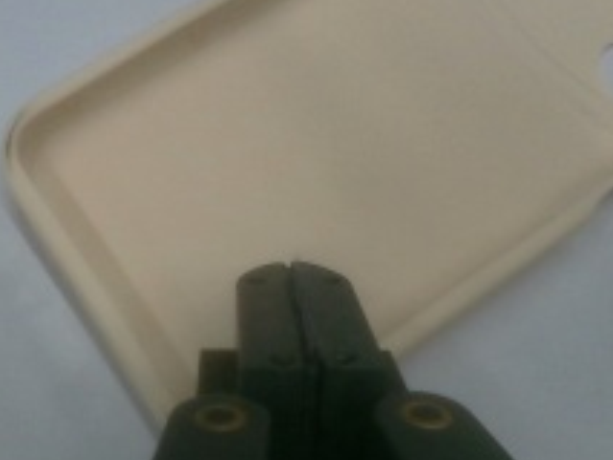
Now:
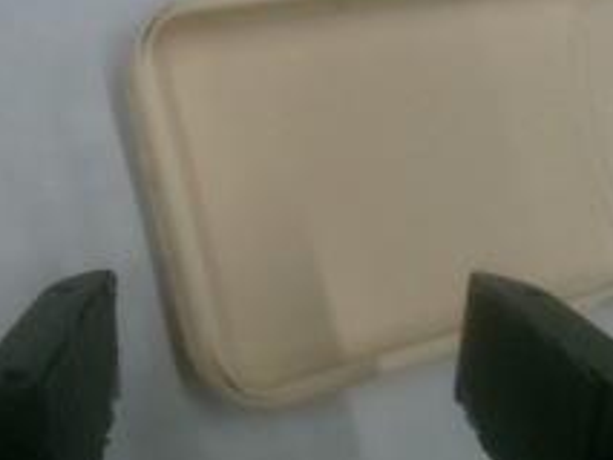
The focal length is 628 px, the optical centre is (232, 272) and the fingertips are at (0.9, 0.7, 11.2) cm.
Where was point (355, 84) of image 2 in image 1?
[240, 101]
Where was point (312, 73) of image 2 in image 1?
[191, 109]
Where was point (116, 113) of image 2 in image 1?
[21, 229]
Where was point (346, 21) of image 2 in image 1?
[207, 49]
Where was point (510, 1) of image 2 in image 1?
out of view
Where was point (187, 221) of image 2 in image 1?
[103, 301]
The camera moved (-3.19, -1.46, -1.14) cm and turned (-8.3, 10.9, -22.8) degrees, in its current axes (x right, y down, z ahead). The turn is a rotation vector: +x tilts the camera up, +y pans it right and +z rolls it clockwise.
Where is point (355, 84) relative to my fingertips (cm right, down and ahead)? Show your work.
In image 1: (240, 101)
Lens distortion: small
Without the rotation = (240, 101) rotated by (8.3, -10.9, 22.8) degrees = (208, -7)
Shift in x = 208 - 355 = -147 px
Pixels from centre = 208 - 232 = -24 px
Depth = (focal length · move right - pixels from centre · move ahead) / shift = (628 · (-3.19) - (-24) · (-1.14)) / (-147) = (-2003.32 - 27.36) / (-147) = -2030.68 / (-147) = 13.8 cm
Right of the camera = (x - centre x) · depth / focal length = (355 - 232) · 13.8 / 628 = 2.7 cm
Down from the camera = (y - centre y) · depth / focal length = (84 - 272) · 13.8 / 628 = -4.1 cm
From the fingertips = (right, down, depth) - fingertips = (2.7, -4.1, 13.8) - (0.9, 0.7, 11.2) = (1.8, -4.8, 2.6) cm
Between the fingers? no
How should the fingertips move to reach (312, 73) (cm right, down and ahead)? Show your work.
In image 1: (191, 109)
Lens distortion: small
Without the rotation = (191, 109) rotated by (8.3, -10.9, 22.8) degrees = (157, -23)
Shift in x = 157 - 312 = -155 px
Pixels from centre = 157 - 232 = -75 px
Depth = (focal length · move right - pixels from centre · move ahead) / shift = (628 · (-3.19) - (-75) · (-1.14)) / (-155) = (-2003.32 - 85.5) / (-155) = -2088.82 / (-155) = 13.5 cm
Right of the camera = (x - centre x) · depth / focal length = (312 - 232) · 13.5 / 628 = 1.7 cm
Down from the camera = (y - centre y) · depth / focal length = (73 - 272) · 13.5 / 628 = -4.3 cm
From the fingertips = (right, down, depth) - fingertips = (1.7, -4.3, 13.5) - (0.9, 0.7, 11.2) = (0.8, -5.0, 2.3) cm
Between the fingers? no
